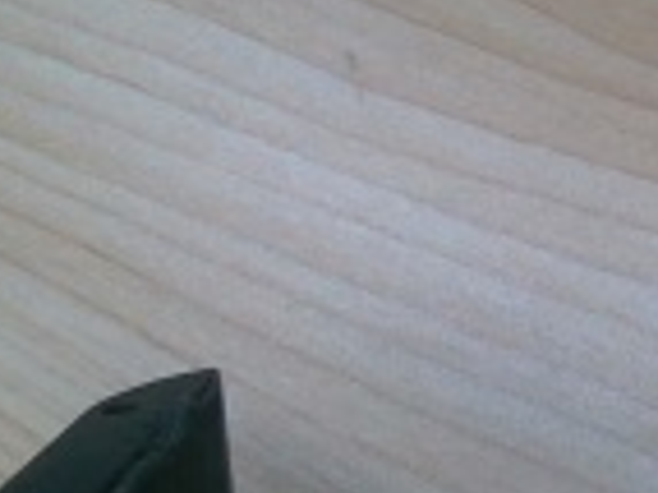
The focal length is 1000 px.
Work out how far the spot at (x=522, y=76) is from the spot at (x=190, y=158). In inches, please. 1.8
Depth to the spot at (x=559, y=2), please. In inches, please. 5.7
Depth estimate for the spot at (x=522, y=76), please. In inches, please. 5.4
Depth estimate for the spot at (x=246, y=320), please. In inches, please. 4.8
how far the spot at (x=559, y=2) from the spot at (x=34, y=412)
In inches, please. 3.5
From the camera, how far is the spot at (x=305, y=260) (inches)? 5.0
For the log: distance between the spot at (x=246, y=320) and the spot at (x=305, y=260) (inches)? 0.4
